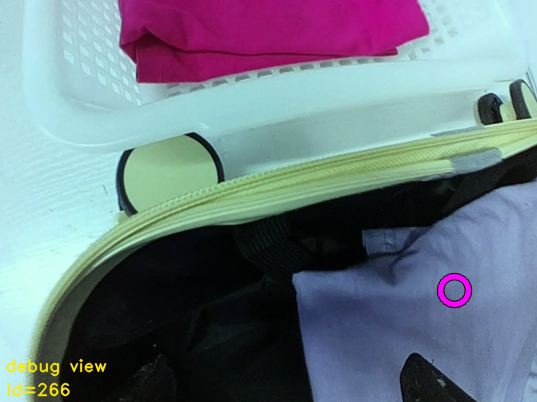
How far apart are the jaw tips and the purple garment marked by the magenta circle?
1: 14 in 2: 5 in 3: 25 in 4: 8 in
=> 2
